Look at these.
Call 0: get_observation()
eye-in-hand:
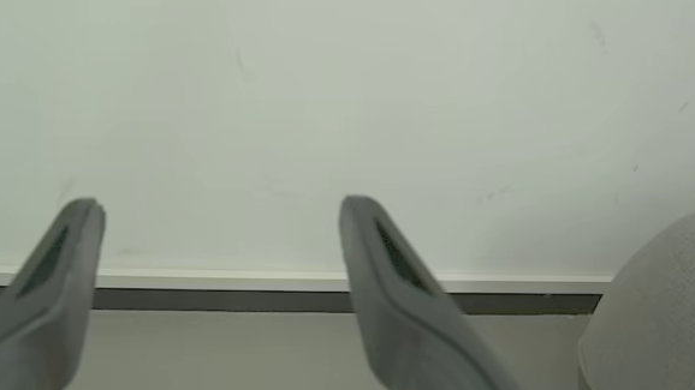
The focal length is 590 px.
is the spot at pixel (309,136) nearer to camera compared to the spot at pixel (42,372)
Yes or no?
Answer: no
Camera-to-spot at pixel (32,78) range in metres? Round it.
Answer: ~0.59 m
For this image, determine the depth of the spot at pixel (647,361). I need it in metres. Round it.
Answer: ~0.64 m
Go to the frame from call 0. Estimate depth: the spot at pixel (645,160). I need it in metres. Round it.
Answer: ~0.89 m
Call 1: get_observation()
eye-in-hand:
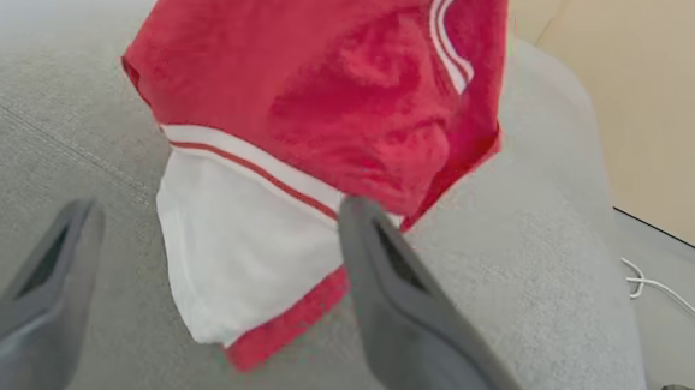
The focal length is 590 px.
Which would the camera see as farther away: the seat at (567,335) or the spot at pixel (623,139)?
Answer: the spot at pixel (623,139)
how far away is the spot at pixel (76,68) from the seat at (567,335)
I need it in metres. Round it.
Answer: ~0.37 m
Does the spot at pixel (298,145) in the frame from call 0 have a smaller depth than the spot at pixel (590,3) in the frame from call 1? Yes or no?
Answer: yes
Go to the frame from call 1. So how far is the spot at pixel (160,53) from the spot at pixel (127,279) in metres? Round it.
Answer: ~0.14 m
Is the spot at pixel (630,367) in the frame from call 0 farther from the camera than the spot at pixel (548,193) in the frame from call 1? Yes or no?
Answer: yes
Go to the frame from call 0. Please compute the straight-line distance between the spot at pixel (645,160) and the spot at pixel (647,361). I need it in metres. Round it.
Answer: ~0.34 m
